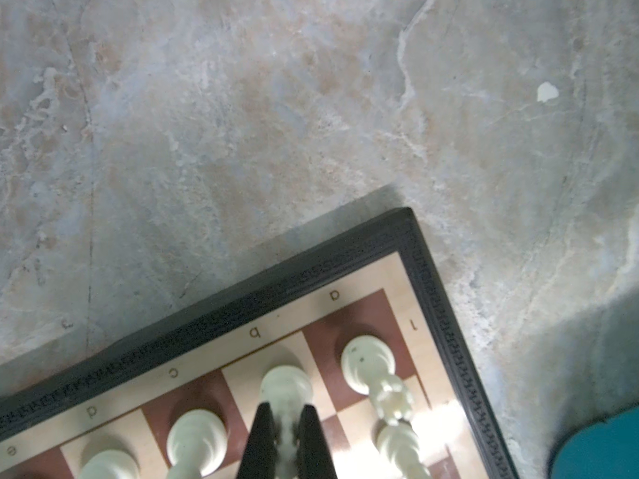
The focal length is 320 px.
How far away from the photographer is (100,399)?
0.337 ft

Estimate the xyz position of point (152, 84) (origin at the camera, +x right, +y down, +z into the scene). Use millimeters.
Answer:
(-64, -55, 113)

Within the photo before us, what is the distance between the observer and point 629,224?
14.4 centimetres

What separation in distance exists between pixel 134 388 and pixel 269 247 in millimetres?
67

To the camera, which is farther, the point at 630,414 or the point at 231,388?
the point at 630,414

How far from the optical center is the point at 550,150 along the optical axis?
13.7 centimetres

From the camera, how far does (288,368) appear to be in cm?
11.0

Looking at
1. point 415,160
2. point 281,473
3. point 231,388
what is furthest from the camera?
point 415,160

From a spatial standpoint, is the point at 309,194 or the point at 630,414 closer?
the point at 309,194

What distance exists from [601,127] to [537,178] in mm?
31

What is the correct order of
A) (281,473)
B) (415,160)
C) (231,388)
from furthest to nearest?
(415,160)
(231,388)
(281,473)

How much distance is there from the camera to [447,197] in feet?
0.434

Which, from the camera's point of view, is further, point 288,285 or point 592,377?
point 592,377

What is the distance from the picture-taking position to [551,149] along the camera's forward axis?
0.138m

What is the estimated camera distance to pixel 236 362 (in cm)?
10.9

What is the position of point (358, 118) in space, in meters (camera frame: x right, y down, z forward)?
(0.014, -0.044, 0.125)

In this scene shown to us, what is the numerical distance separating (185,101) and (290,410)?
4.26 inches

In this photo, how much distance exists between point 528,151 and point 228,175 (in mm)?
118

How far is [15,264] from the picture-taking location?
109 mm

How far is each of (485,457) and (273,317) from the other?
92 mm

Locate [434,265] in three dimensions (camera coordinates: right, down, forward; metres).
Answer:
(0.040, 0.009, 0.120)

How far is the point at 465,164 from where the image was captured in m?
0.133
